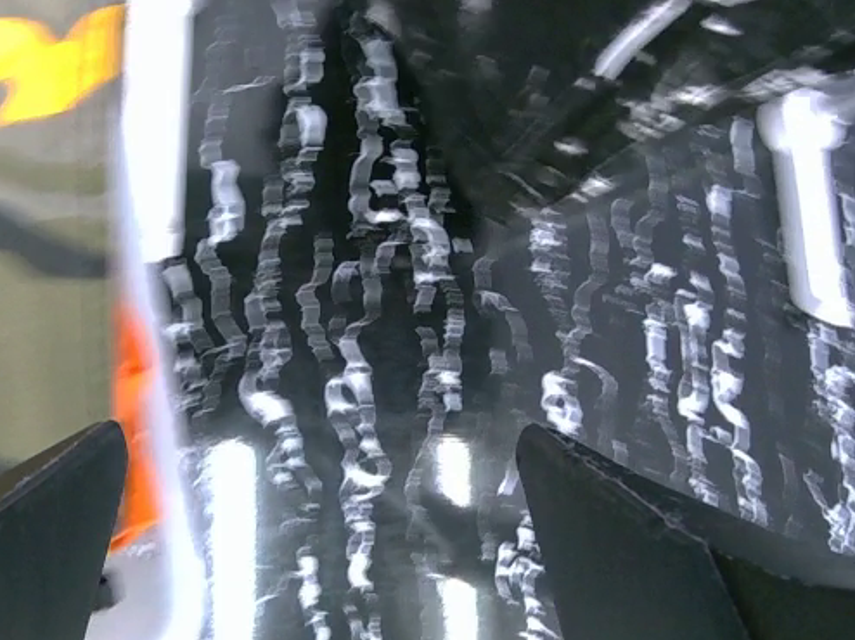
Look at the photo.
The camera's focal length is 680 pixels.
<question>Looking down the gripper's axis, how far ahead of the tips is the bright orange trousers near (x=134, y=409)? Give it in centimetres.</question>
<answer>7.7 cm.</answer>
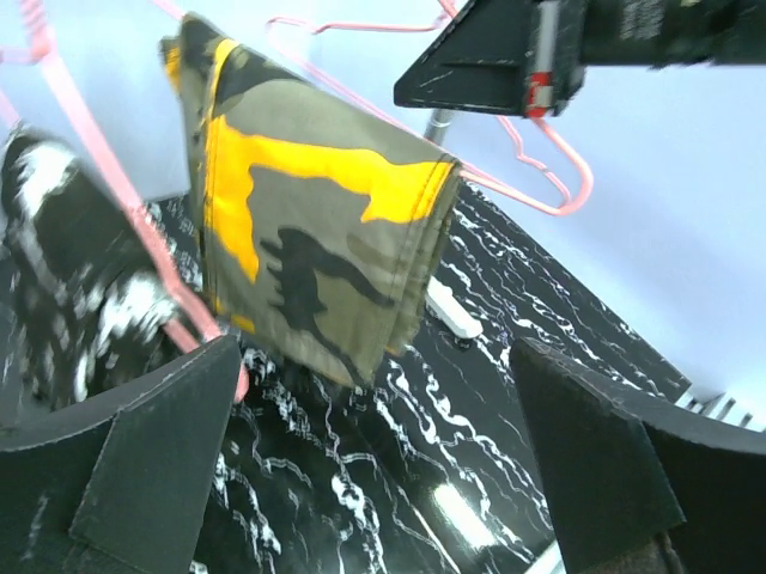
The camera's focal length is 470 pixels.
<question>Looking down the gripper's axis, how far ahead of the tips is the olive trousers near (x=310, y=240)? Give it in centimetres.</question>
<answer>17.3 cm.</answer>
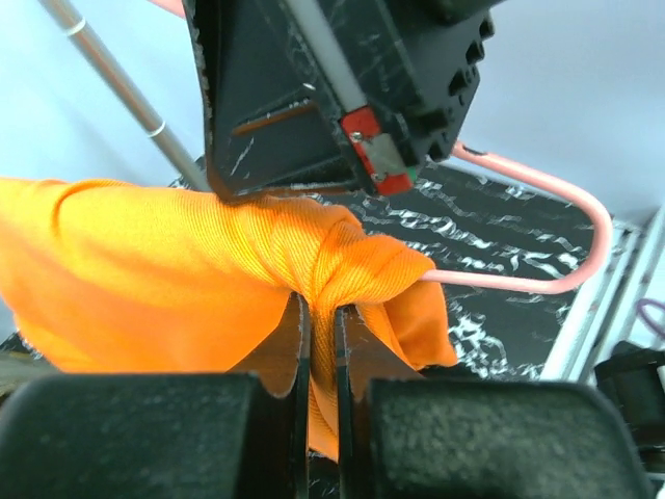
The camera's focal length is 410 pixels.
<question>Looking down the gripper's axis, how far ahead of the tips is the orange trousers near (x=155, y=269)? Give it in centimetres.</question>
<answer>2.2 cm.</answer>
